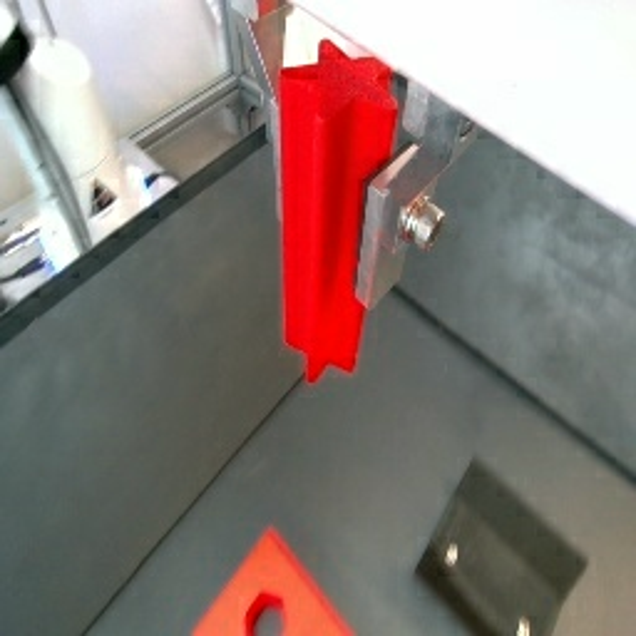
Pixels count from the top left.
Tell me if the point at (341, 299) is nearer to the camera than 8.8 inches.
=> Yes.
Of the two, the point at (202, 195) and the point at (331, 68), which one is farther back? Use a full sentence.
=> Checking the point at (202, 195) against the point at (331, 68), the farther from the camera turns out to be the point at (202, 195).
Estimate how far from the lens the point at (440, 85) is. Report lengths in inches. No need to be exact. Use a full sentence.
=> The camera depth at the point at (440, 85) is 3 inches.
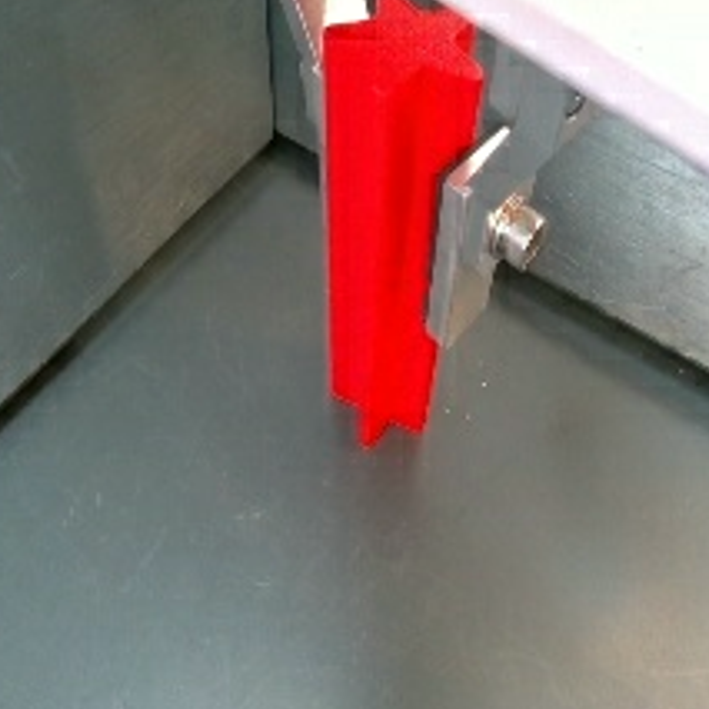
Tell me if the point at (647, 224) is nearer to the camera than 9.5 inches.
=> Yes.
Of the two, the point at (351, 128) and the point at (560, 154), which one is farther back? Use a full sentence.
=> Checking the point at (351, 128) against the point at (560, 154), the farther from the camera turns out to be the point at (560, 154).
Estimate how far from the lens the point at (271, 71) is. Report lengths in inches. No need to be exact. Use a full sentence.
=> The camera depth at the point at (271, 71) is 10 inches.
